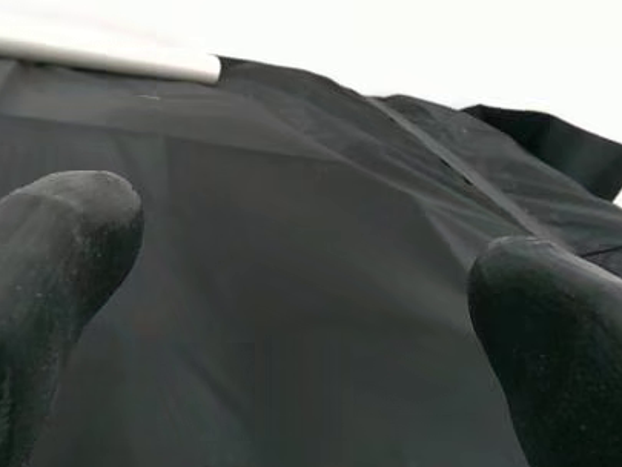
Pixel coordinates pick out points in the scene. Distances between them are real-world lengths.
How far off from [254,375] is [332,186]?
14.7 cm

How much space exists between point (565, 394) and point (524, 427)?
0.47 inches

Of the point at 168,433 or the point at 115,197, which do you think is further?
the point at 168,433

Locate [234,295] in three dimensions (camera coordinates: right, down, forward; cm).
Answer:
(-2.6, 2.1, 21.1)

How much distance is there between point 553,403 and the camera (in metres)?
0.082

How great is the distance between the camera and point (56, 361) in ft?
0.238

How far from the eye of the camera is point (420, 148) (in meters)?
0.467

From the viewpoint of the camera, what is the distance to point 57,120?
292mm

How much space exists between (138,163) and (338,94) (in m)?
0.310

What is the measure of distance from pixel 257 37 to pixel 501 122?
0.865 feet

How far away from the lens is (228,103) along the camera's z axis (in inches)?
16.67

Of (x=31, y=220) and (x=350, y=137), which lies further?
(x=350, y=137)

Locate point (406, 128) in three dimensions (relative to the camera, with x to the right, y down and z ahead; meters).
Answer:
(0.078, -0.087, 0.520)

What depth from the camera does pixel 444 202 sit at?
0.356 m

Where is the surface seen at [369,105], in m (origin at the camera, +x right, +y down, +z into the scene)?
(0.051, -0.114, 0.560)

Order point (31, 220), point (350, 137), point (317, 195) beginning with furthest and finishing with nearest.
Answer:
point (350, 137) > point (317, 195) > point (31, 220)

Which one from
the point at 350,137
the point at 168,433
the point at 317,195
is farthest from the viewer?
the point at 350,137

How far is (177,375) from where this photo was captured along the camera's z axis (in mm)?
173

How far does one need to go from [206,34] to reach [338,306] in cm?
40.9

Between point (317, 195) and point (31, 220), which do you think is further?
point (317, 195)

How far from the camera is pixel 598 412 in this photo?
0.242 ft

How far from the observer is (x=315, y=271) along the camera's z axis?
0.790 ft

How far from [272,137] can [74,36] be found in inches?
7.64
